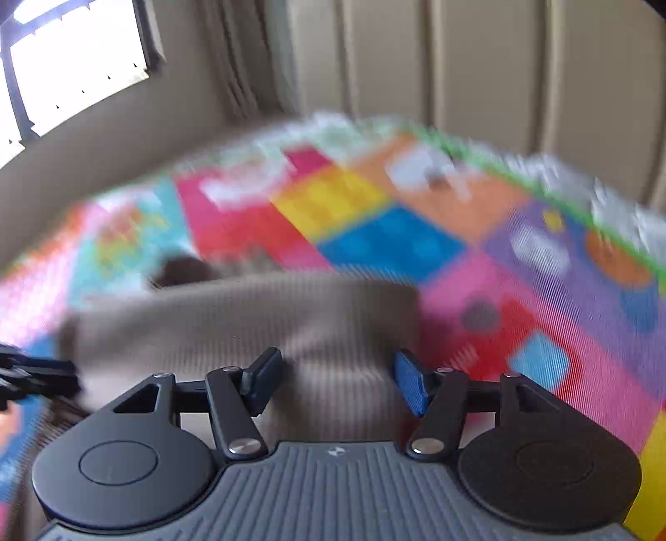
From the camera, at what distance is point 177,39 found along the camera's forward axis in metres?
0.881

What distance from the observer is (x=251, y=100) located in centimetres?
118.6

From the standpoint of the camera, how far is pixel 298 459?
0.055 m

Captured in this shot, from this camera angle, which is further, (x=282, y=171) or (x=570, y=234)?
(x=282, y=171)

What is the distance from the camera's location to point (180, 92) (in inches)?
40.52

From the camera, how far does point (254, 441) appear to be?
6.0 centimetres

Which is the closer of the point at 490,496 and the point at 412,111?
the point at 490,496

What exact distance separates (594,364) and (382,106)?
526mm

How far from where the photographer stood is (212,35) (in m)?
0.919

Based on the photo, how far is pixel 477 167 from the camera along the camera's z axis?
0.299 meters

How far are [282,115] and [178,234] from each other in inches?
42.05

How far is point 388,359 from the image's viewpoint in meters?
0.126

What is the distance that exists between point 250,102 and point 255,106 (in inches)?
1.17

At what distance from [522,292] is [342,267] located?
0.440 ft

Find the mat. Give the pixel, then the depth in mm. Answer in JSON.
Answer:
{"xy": [499, 271], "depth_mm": 203}

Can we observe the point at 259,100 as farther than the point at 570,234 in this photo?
Yes

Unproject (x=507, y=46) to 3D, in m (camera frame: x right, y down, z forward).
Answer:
(0.235, -0.326, 0.286)

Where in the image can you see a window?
(75,62)

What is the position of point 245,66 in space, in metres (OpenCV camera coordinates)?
(-0.400, -0.952, 1.086)
